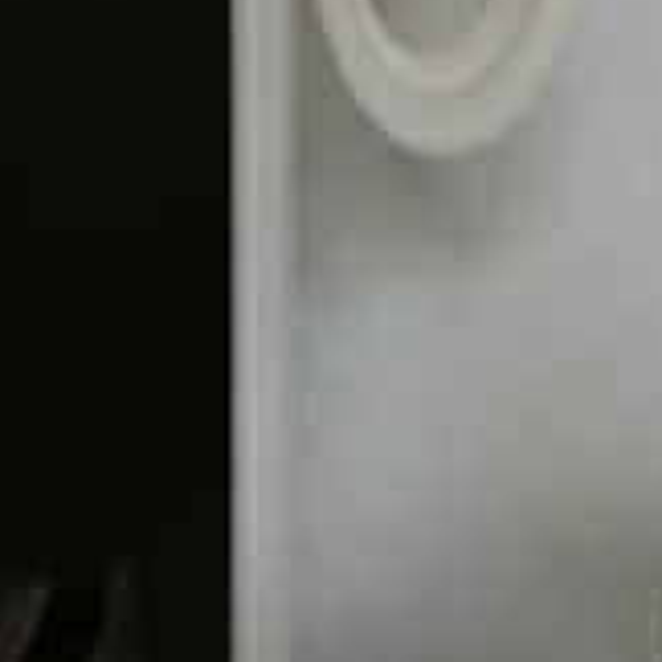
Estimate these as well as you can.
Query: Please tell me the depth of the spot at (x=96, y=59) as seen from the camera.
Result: 10.8 cm
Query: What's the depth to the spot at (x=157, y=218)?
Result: 11.3 cm
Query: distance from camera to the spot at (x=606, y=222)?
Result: 10.6 cm
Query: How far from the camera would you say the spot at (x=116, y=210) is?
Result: 11.2 cm
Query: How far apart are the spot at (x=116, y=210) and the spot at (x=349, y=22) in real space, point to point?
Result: 5.1 cm
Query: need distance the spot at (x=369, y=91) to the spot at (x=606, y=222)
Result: 4.9 cm
